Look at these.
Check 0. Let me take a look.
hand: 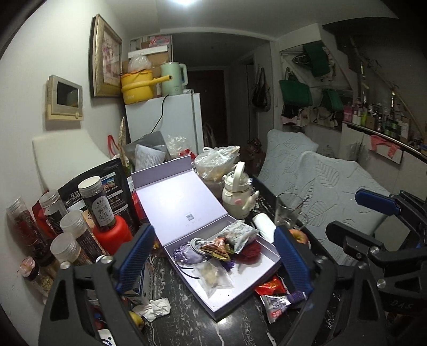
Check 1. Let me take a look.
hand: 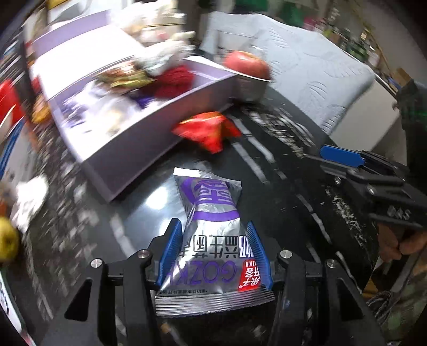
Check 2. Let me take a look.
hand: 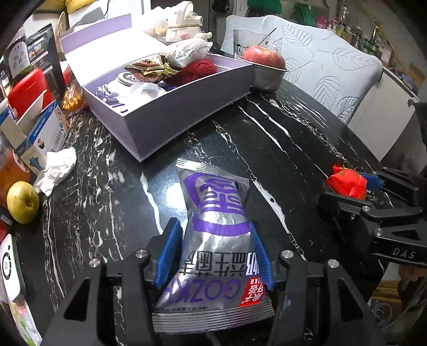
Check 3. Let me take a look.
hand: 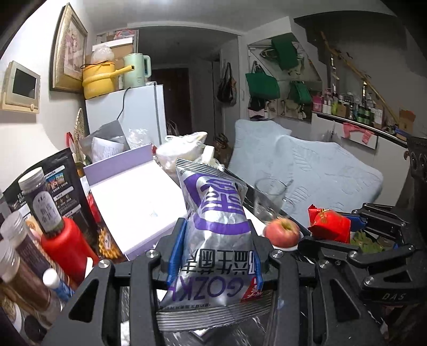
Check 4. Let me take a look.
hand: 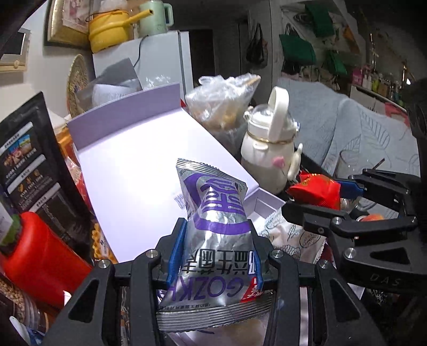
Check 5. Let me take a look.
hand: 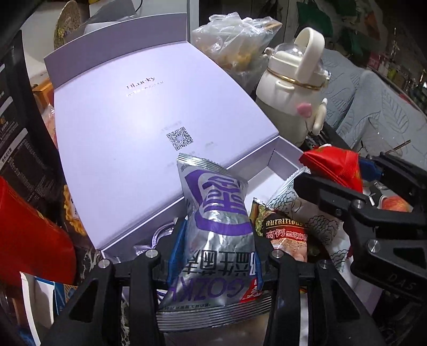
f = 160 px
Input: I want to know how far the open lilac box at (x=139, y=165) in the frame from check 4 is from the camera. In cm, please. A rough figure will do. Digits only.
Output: 22
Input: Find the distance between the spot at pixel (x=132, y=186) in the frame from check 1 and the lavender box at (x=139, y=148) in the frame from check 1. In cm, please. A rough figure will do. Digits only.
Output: 4
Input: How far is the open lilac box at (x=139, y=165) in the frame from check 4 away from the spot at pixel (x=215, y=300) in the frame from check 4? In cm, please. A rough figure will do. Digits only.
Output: 21
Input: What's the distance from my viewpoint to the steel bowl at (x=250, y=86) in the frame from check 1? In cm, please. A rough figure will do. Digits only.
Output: 21
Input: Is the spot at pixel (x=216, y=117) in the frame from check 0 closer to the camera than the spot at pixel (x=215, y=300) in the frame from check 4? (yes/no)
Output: no
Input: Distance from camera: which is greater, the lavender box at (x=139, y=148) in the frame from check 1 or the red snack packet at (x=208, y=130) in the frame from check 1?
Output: red snack packet
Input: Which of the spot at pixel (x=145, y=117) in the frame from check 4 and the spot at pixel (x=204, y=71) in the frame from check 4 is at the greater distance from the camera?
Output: spot at pixel (x=204, y=71) in the frame from check 4
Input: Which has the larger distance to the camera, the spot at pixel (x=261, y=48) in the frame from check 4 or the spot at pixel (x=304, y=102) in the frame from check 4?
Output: spot at pixel (x=261, y=48) in the frame from check 4
